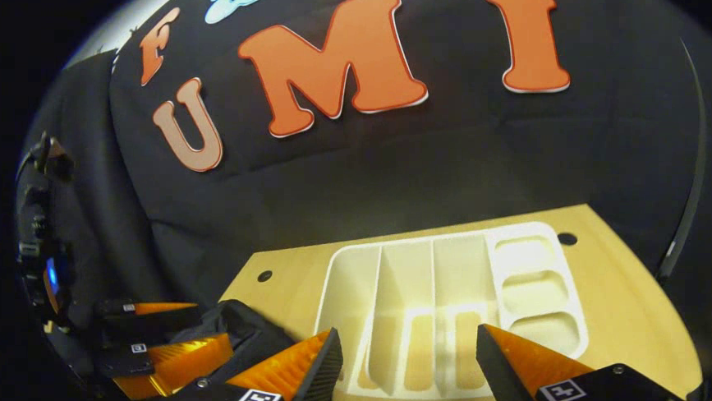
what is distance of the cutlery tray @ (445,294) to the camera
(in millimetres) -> 423 mm
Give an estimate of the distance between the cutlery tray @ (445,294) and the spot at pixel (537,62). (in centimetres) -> 53.8 cm
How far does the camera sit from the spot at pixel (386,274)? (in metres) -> 0.414 m
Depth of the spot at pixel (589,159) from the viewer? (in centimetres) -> 43.3 cm
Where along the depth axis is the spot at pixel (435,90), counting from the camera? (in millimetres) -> 453 mm
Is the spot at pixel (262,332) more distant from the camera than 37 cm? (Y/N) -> Y
